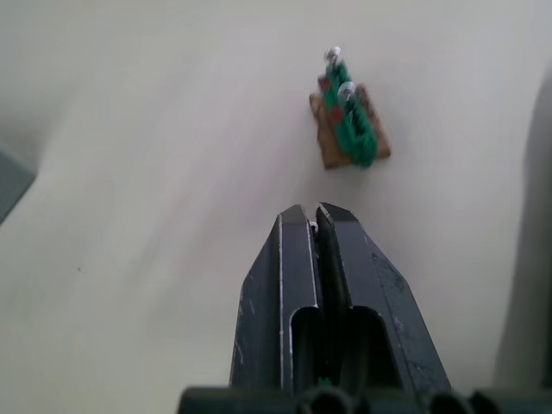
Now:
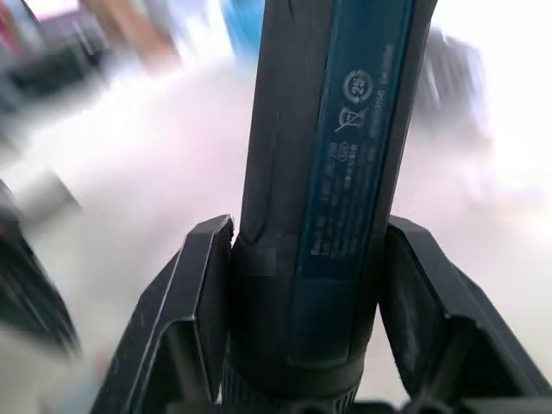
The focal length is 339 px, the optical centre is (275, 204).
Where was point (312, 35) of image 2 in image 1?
moved
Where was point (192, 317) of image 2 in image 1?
on the gripper
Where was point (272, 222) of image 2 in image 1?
moved
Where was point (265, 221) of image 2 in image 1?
moved
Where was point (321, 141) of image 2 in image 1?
moved
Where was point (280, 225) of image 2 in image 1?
moved
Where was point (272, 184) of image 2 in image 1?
moved
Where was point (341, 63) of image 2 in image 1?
moved
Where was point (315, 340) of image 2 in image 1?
moved
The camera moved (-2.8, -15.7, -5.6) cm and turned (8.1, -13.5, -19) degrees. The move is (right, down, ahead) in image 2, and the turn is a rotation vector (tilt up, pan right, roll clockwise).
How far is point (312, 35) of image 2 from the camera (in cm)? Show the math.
Match in image 1: it moved, so can't triangulate
Depth by eye: about 6.2 cm
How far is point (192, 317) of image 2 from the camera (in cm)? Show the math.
Match in image 1: it moves with the camera, so can't triangulate
Depth by eye: about 5.8 cm
